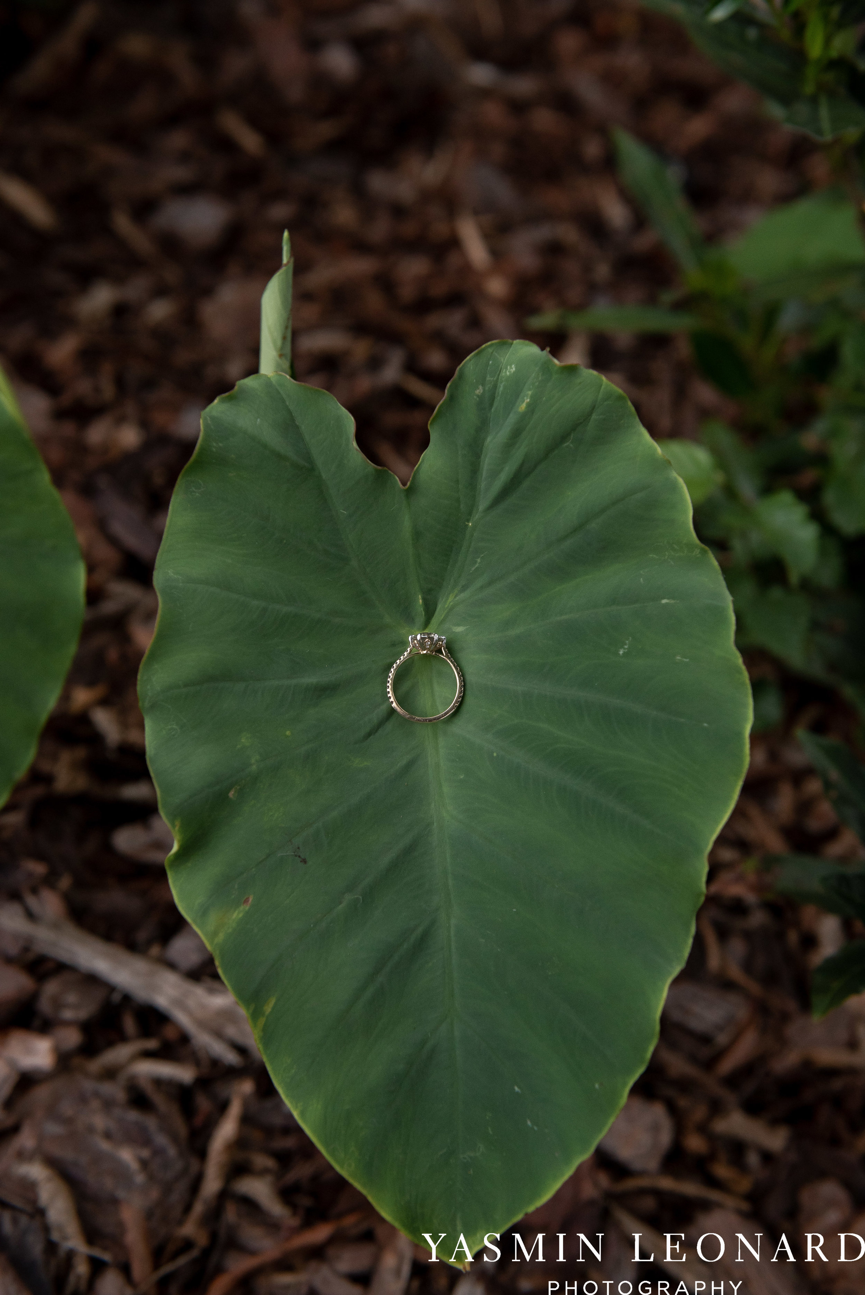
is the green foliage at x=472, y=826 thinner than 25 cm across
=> yes
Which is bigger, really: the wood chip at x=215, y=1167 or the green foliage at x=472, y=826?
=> the green foliage
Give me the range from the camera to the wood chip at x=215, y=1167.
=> 37.6 cm
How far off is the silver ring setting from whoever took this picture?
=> 31.6 cm
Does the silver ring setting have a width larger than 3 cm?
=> no
